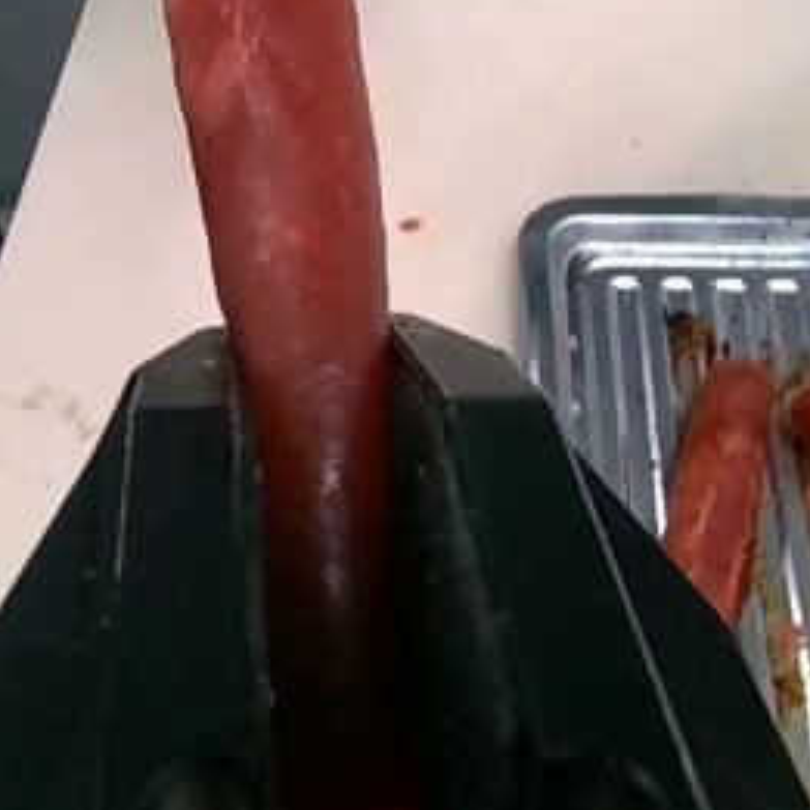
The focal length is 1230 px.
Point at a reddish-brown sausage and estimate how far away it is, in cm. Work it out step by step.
Position in the image: (721, 463)
Edge pixels: (676, 483), (759, 494)
Span in the image = √((759 − 676)² + (494 − 483)²) = 84 px
True span ≈ 1.6 cm
Distance = focal length × true span / span in the image = 1230 × 1.6 / 84 = 23.4 cm
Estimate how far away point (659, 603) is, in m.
0.064
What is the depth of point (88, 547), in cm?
6.9
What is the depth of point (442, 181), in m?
0.317
